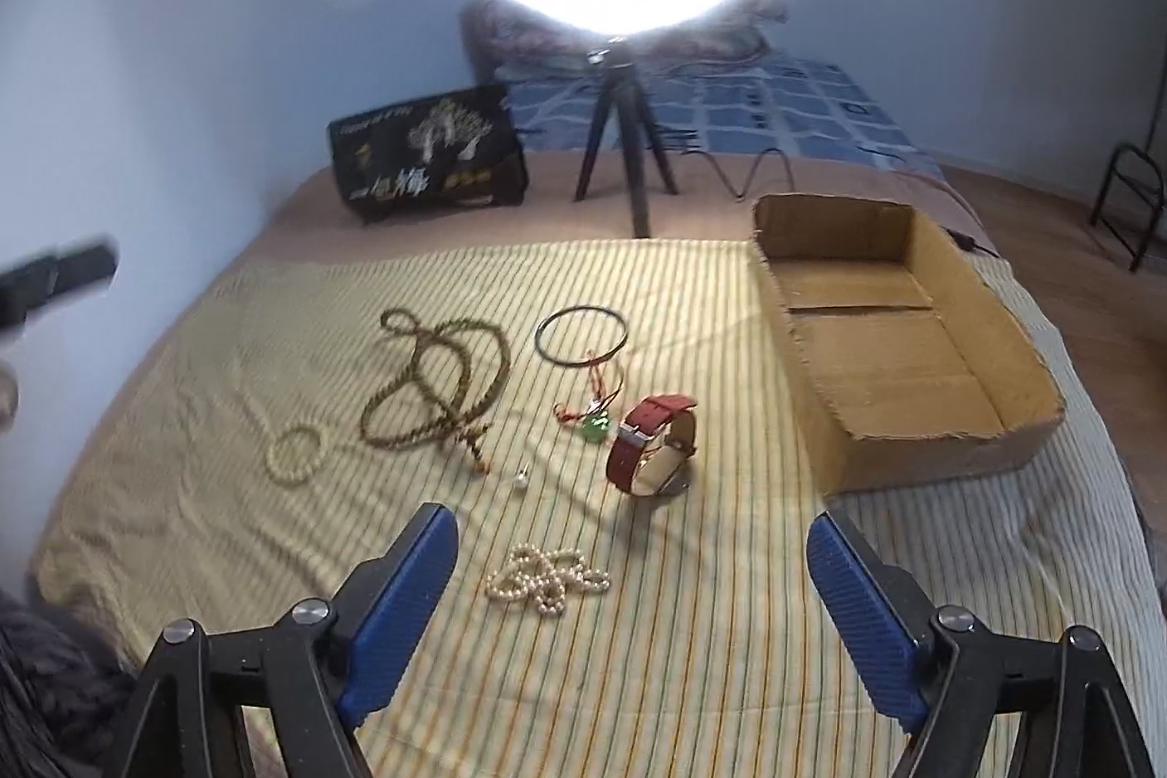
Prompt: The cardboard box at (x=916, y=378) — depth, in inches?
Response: 12.9 inches

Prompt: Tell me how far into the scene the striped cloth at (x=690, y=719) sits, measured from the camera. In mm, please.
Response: 194 millimetres

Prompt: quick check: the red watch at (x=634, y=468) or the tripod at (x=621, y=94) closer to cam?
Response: The red watch

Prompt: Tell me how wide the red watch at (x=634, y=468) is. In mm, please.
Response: 61 millimetres

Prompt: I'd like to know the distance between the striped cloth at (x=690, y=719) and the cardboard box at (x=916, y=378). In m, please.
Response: 0.272 metres

